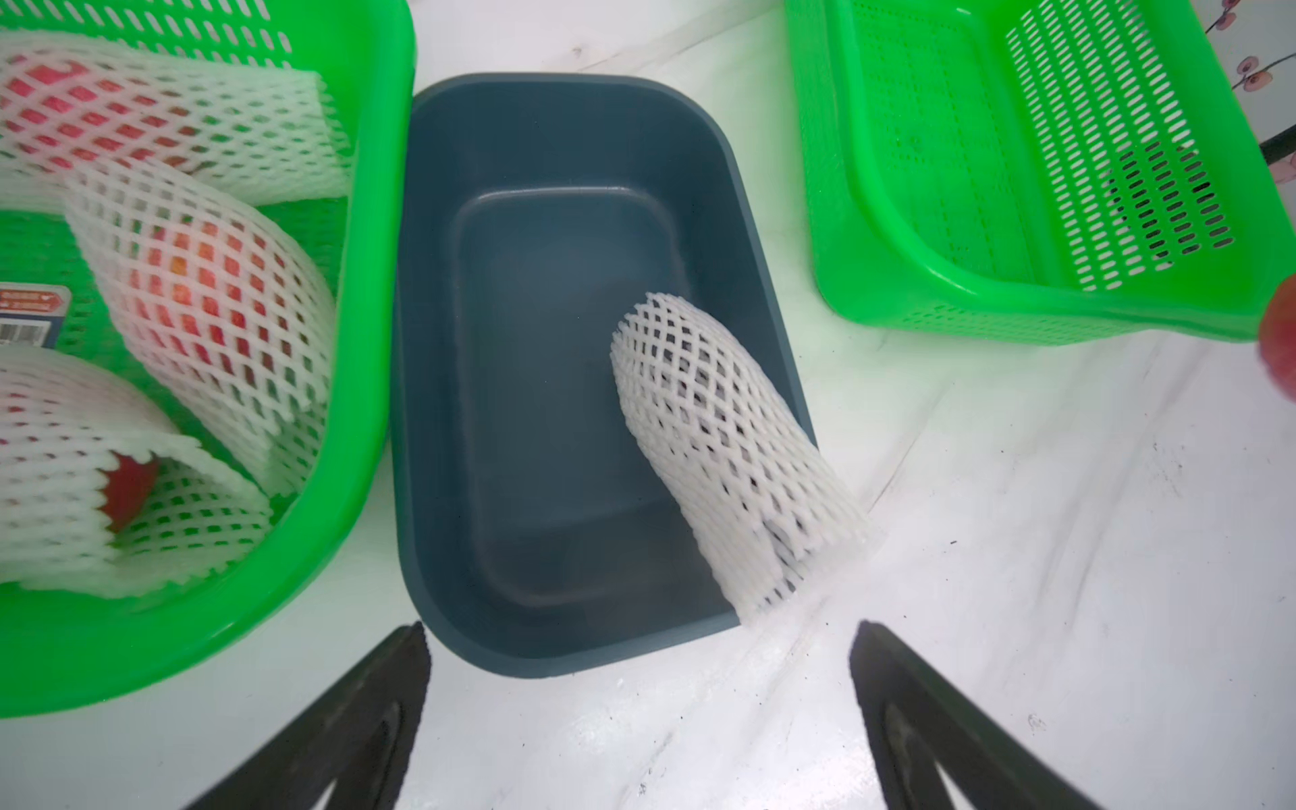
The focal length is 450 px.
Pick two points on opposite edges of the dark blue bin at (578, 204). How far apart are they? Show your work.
Real size ≈ 24.0 cm
Opposite edges: (601, 76), (601, 663)
Apparent size = 663 - 76 = 587 px
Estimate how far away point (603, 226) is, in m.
0.271
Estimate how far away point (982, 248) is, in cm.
32.1
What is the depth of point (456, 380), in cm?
22.9
